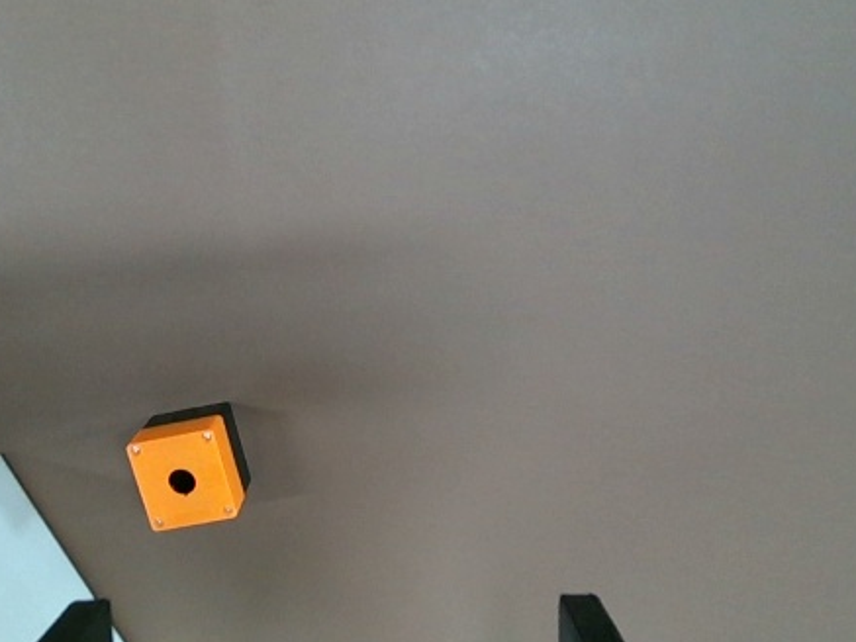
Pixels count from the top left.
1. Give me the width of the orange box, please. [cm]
~8.4 cm
